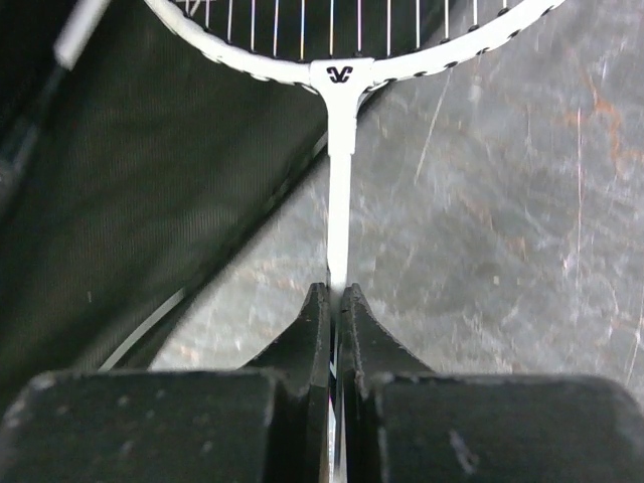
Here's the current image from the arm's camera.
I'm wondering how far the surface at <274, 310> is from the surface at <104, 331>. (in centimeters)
8.6 centimeters
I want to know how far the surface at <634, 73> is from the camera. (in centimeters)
21.7 centimeters
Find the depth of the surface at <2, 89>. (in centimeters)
21.6 centimeters
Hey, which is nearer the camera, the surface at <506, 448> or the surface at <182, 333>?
the surface at <506, 448>
